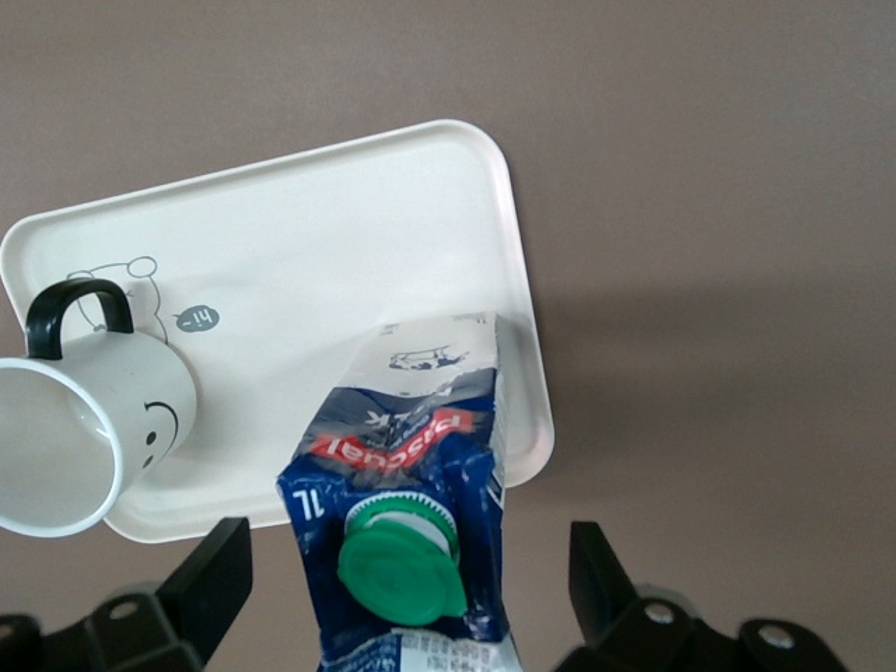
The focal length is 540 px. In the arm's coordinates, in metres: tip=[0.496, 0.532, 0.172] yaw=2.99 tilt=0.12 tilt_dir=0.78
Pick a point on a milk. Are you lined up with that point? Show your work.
Milk: at (406, 520)
Where the gripper would land: (415, 535)
Offset right in the picture ~ 0.001 m
Offset up in the picture ~ 0.017 m
Picture right, in the arm's axes = (cos(yaw), sin(yaw)) = (cos(2.99), sin(2.99)) = (-0.989, 0.151)
Picture up, in the arm's axes = (-sin(yaw), cos(yaw)) = (-0.151, -0.989)
Move = offset right * picture right + offset up * picture up = 0.001 * (-0.989, 0.151) + 0.017 * (-0.151, -0.989) = (-0.004, -0.017) m
Target = tip + move = (0.496, 0.532) + (-0.004, -0.017) = (0.492, 0.515) m
Length of the move = sqrt((-0.004)**2 + (-0.017)**2) = 0.017 m
Lined up (within 0.02 m)? 0.017 < 0.02, so yes
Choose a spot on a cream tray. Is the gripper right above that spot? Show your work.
Cream tray: at (352, 210)
Where the gripper would land: (415, 535)
Offset right in the picture ~ -0.056 m
Offset up in the picture ~ 0.100 m
Picture right, in the arm's axes = (cos(yaw), sin(yaw)) = (cos(2.99), sin(2.99)) = (-0.989, 0.151)
Picture up, in the arm's axes = (-sin(yaw), cos(yaw)) = (-0.151, -0.989)
Move = offset right * picture right + offset up * picture up = -0.056 * (-0.989, 0.151) + 0.100 * (-0.151, -0.989) = (0.040, -0.107) m
Target = tip + move = (0.496, 0.532) + (0.040, -0.107) = (0.536, 0.425) m
Length of the move = sqrt(0.040**2 + (-0.107)**2) = 0.114 m
Lined up (within 0.02 m)? 0.114 >= 0.02, so no
